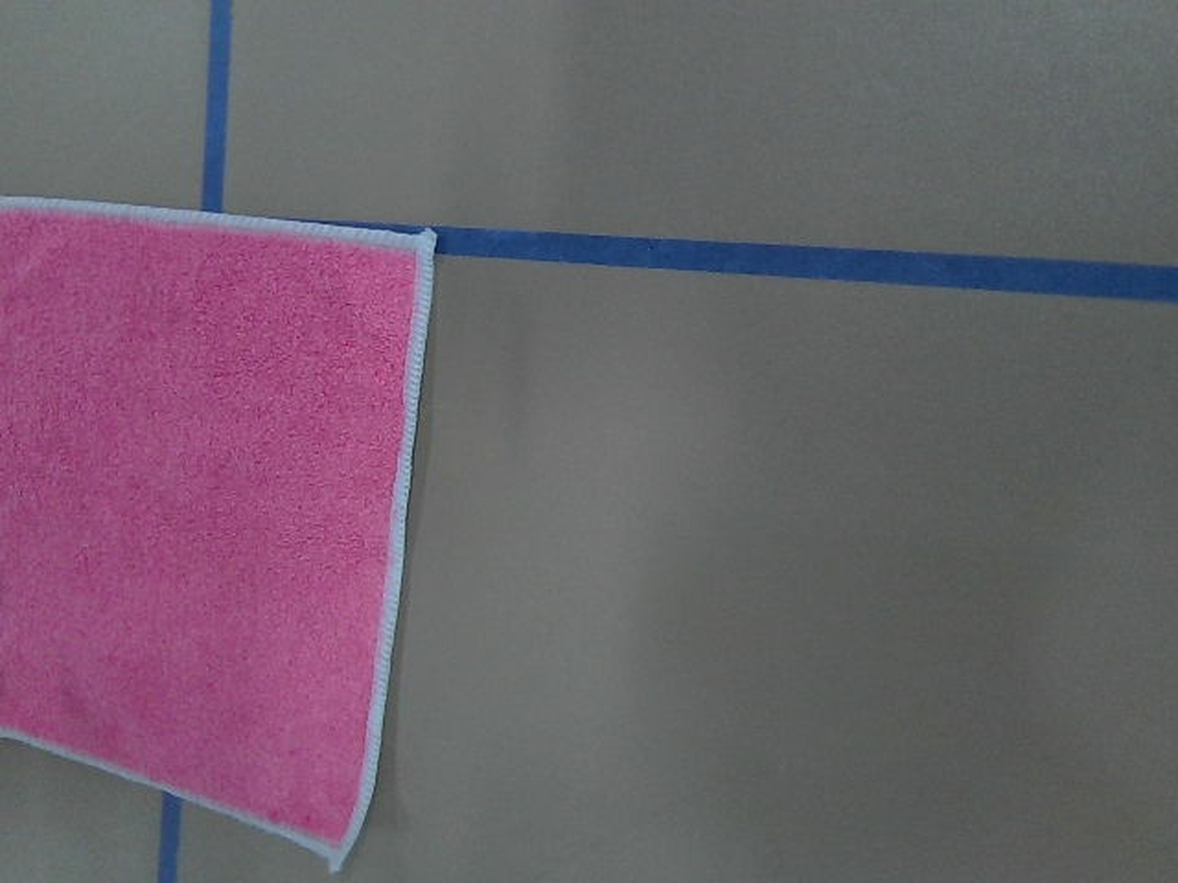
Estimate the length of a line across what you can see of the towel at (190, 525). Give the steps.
Real size: about 24.1 cm
Endpoints: (167, 790), (218, 216)
Apparent size = sqrt((218 - 167)^2 + (790 - 216)^2) = 576 px
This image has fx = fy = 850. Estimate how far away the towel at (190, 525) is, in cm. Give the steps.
Depth = focal length * real size / apparent size = 850 * 24.1 / 576 = 35.6 cm
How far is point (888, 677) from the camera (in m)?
0.270
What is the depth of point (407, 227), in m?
0.315
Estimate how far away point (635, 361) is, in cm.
29.0
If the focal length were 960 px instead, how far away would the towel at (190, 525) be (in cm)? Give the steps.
Depth = focal length * real size / apparent size = 960 * 24.1 / 576 = 40.2 cm
